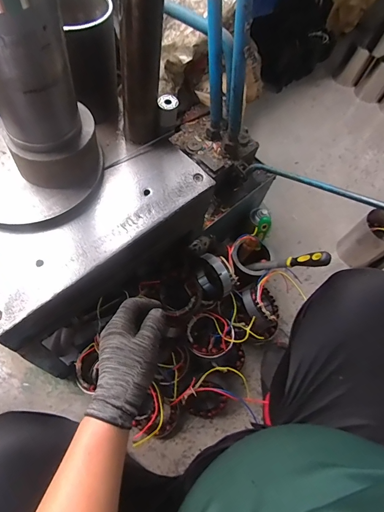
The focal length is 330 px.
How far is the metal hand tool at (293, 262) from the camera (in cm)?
78.0
